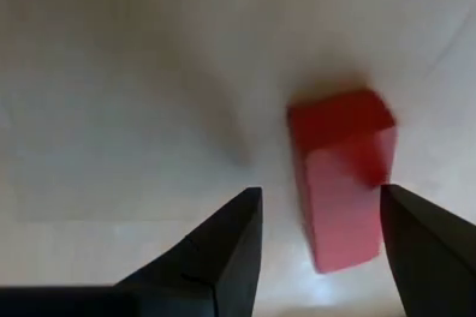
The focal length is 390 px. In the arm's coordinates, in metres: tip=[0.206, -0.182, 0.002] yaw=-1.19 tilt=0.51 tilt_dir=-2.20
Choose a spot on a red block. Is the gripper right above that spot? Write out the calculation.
Red block: pixel (339, 177)
Going straight down, the gripper lands at: (316, 201)
Error right in the image ≈ 0.005 m
Error up in the image ≈ 0.010 m
Image right, in the arm's axes = (cos(yaw), sin(yaw)) = (cos(-1.19), sin(-1.19)) = (0.372, -0.928)
Image up, in the arm's axes = (-sin(yaw), cos(yaw)) = (0.928, 0.372)
Move = error right · image right + error up · image up = 0.005 · (0.372, -0.928) + 0.010 · (0.928, 0.372) = (0.011, -0.001) m
New position = tip + move = (0.206, -0.182) + (0.011, -0.001) = (0.217, -0.183) m
Distance to move = √(0.011² + (-0.001)²) = 0.011 m
Lined up (within 0.02 m)? 0.011 < 0.02, so yes
